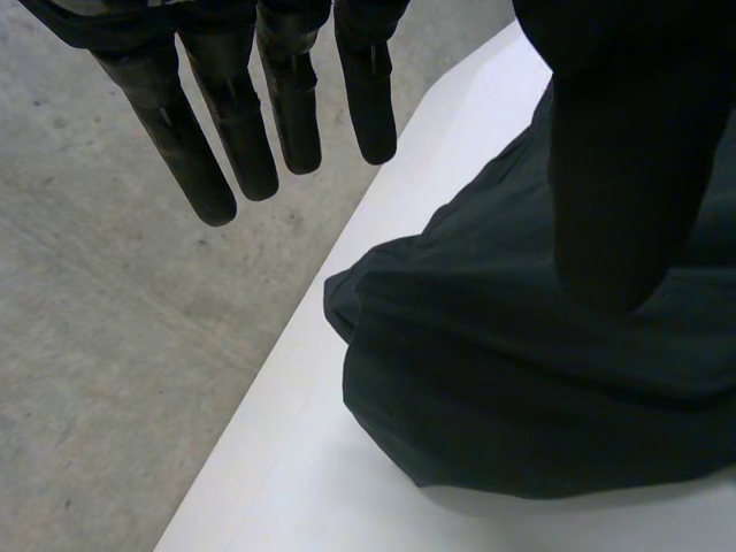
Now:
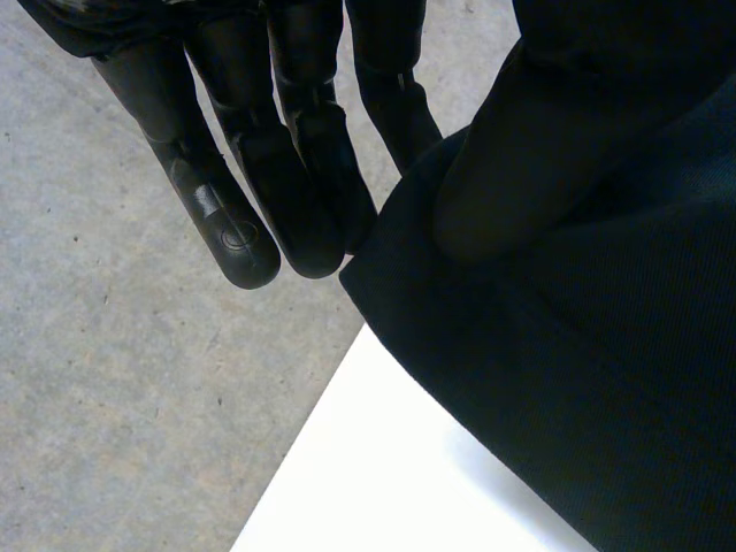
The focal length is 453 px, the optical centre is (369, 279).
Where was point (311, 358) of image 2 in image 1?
[181, 445]
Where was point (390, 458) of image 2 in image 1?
[266, 537]
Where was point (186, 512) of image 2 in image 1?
out of view
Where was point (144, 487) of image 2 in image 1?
out of view
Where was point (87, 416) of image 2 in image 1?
out of view
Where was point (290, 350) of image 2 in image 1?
[158, 437]
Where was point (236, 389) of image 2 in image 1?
[90, 487]
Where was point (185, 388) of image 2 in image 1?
[24, 492]
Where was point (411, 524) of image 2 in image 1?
out of view
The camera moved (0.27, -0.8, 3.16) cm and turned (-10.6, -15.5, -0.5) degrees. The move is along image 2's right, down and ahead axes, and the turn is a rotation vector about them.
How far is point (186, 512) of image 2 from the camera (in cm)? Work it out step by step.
In image 1: out of view, so can't triangulate
Depth by eye ≈ 48.9 cm
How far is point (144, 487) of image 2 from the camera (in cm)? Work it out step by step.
In image 1: out of view, so can't triangulate
Depth by eye ≈ 47.6 cm
